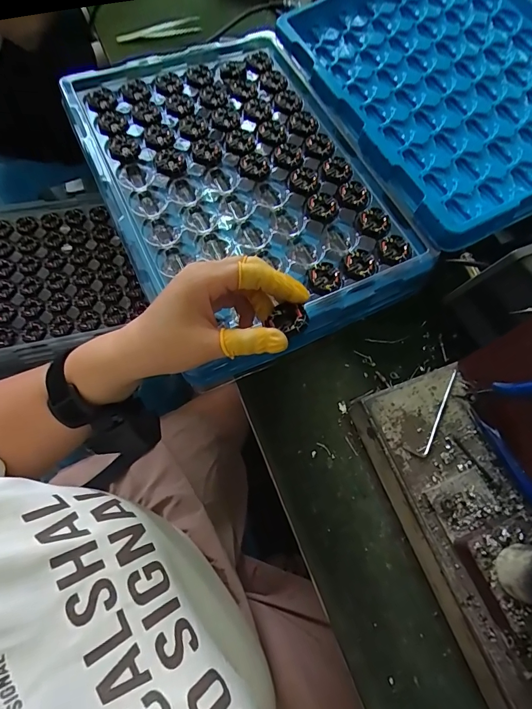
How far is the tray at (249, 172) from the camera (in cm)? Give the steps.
Edge pixels: (184, 49), (319, 339)
True span ~ 35.1 cm
Apparent span = sqrt((319 - 184)**2 + (339 - 49)**2) = 320 px
Focal length ~ 380 px
Distance = focal length * true span / apparent span = 380 * 35.1 / 320 = 41.7 cm
